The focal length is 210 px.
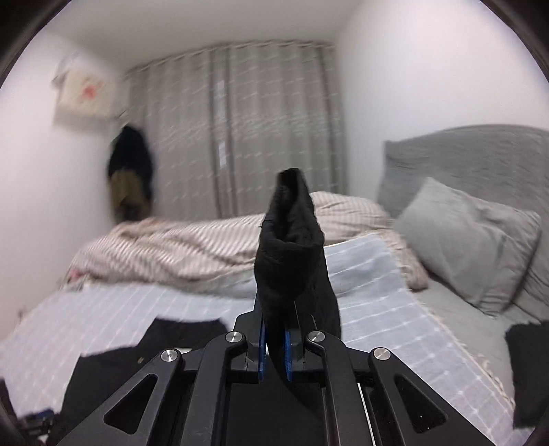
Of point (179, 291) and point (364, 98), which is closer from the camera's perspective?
point (179, 291)

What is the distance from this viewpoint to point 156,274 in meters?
0.728

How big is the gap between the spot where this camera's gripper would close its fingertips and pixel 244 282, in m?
0.540

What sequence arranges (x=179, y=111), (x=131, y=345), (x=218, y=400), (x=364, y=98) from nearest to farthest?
(x=218, y=400), (x=131, y=345), (x=364, y=98), (x=179, y=111)

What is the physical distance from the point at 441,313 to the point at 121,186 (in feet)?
7.855

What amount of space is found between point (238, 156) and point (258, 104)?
23.33 inches

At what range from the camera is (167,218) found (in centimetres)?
201.8

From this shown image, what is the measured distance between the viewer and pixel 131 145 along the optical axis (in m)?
1.629

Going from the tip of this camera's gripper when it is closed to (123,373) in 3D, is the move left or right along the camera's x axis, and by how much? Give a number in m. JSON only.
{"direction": "left", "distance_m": 0.347}

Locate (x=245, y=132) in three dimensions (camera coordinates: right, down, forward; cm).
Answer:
(-30.4, -106.3, 187.7)

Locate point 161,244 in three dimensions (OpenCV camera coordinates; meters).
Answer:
(-0.465, 0.016, 0.767)

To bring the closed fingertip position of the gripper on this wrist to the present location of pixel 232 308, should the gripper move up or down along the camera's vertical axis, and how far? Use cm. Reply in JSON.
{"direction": "down", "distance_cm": 17.5}

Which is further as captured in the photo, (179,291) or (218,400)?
(179,291)

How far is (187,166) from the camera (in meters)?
1.899

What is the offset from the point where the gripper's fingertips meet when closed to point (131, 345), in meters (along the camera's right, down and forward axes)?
(-0.400, 0.255, 0.298)

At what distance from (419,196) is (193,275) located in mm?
1014

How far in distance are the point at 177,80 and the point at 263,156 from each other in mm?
1342

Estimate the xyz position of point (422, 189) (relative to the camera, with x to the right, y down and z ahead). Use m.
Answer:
(0.699, -0.242, 0.815)

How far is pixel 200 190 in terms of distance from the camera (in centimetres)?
198.8

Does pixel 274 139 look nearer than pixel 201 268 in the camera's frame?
No

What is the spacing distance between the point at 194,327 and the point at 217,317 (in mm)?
85

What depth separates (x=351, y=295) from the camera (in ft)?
2.046

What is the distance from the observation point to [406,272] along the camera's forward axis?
23.58 inches

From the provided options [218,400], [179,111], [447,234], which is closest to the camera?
[218,400]

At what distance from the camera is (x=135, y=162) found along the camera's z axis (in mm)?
1684

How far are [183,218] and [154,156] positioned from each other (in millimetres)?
754

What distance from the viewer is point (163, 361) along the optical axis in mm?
62
